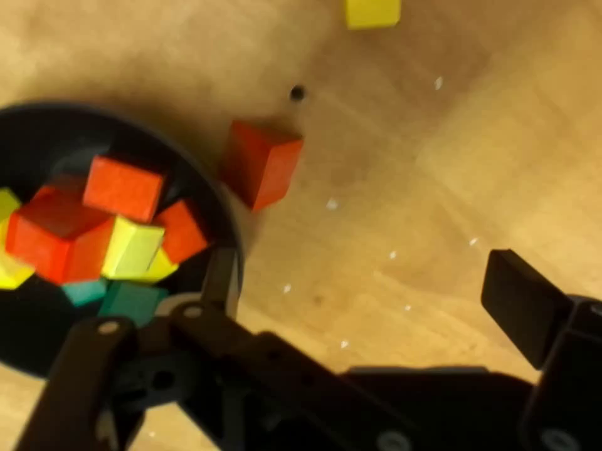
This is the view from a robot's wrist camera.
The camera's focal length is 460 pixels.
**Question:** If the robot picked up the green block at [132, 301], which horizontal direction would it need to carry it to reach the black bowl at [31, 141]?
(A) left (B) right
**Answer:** A

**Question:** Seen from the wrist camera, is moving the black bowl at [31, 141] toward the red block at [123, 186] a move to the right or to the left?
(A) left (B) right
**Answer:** B

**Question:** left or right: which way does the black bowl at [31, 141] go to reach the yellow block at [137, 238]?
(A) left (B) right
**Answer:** B

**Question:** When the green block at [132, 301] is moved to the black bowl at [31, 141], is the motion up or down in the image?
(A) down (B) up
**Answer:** B

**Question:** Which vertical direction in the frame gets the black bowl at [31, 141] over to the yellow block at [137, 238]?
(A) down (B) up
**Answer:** A

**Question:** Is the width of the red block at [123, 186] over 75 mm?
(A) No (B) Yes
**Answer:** A

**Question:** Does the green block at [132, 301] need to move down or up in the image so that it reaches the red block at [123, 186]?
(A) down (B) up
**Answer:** B

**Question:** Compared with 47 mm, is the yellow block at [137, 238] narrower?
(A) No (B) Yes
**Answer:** B

